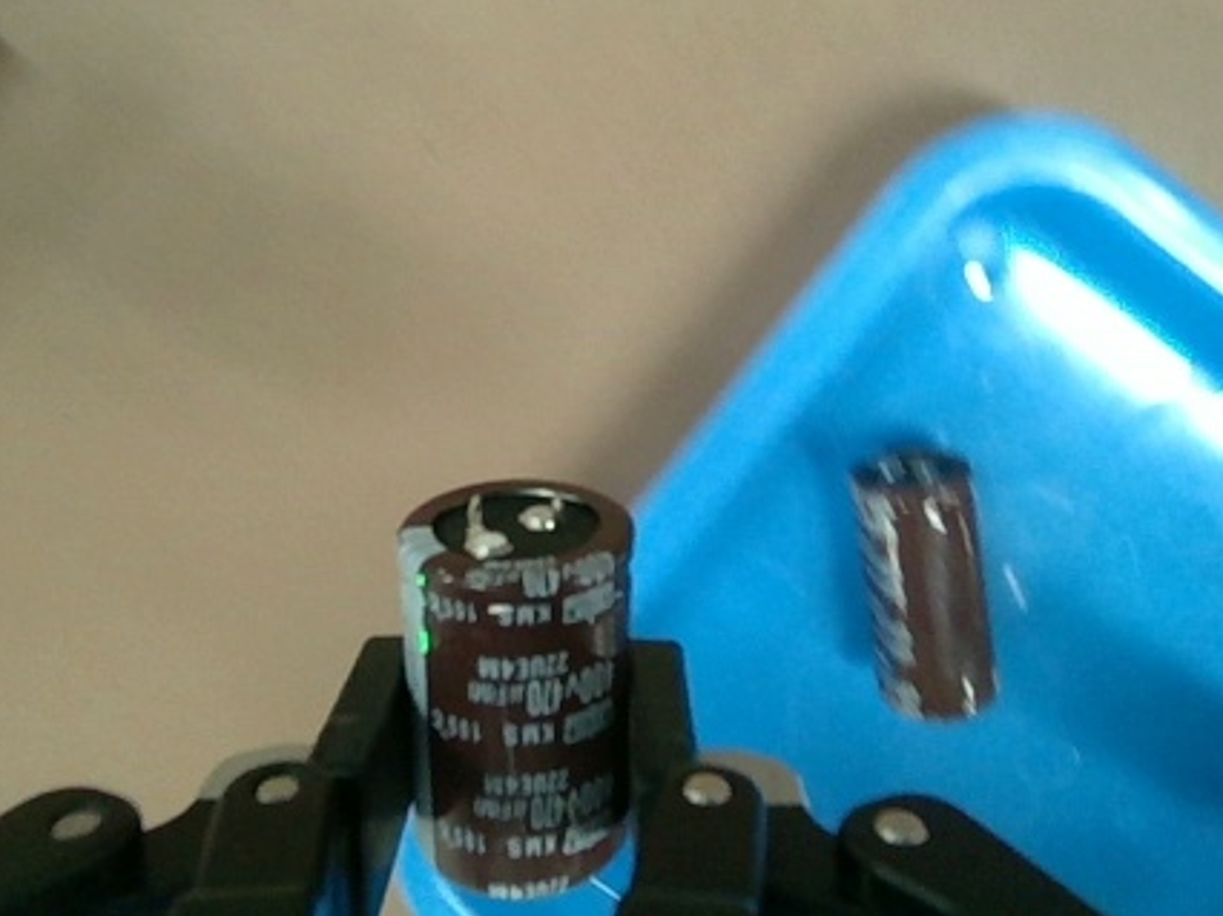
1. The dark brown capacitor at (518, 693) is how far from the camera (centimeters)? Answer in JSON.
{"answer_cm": 13.2}
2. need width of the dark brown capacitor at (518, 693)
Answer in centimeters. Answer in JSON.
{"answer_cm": 2.7}
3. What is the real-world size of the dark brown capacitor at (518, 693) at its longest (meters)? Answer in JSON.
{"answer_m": 0.052}
